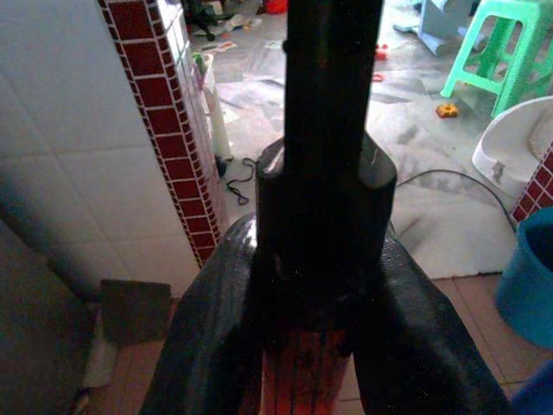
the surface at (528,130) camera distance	1.21 m
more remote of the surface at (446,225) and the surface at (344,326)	the surface at (446,225)
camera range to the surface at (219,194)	0.86 m
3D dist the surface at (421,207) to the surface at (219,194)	0.66 m
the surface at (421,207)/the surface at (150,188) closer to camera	the surface at (150,188)
